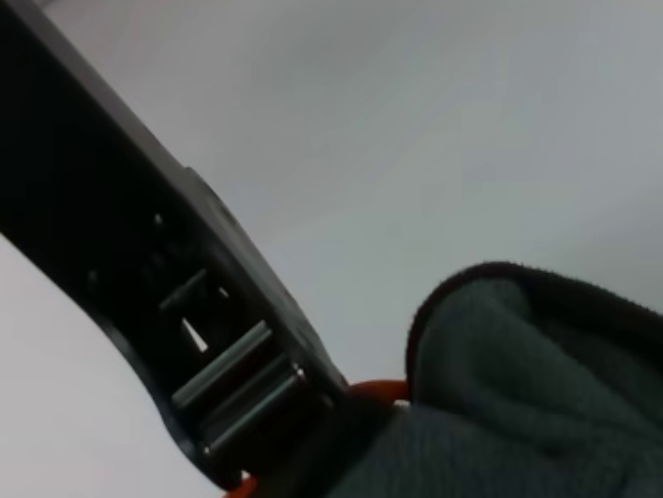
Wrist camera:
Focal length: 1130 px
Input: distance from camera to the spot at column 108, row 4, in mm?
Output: 438
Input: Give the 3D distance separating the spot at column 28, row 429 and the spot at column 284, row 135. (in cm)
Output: 13.0
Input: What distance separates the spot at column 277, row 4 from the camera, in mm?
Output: 419
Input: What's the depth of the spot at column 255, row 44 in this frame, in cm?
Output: 41.2
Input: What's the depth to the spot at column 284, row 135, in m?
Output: 0.385
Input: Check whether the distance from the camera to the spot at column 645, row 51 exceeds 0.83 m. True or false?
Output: False
